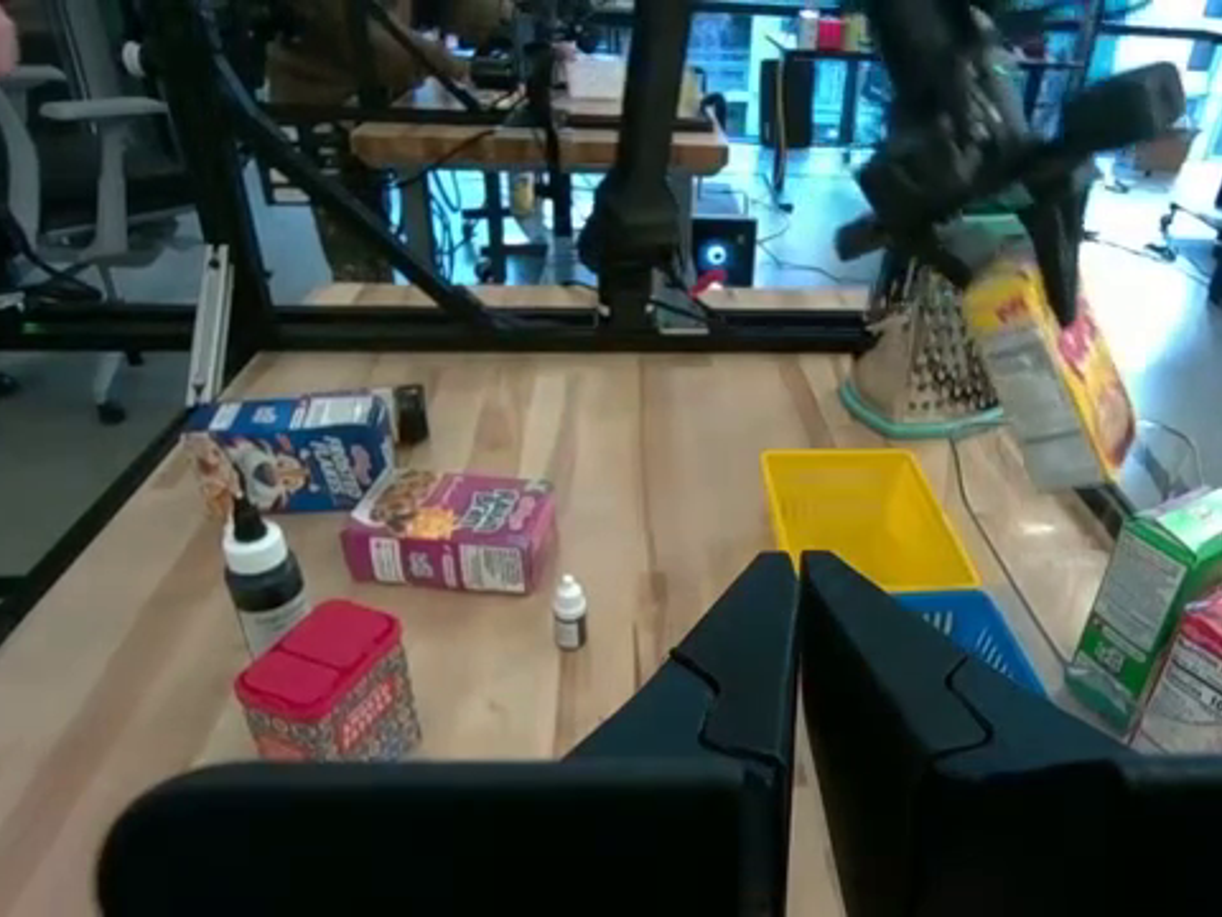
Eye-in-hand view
(1) Check whether the blue box located at (306, 444) measures more than 10 cm from side to side. Answer yes or no.
Solution: no
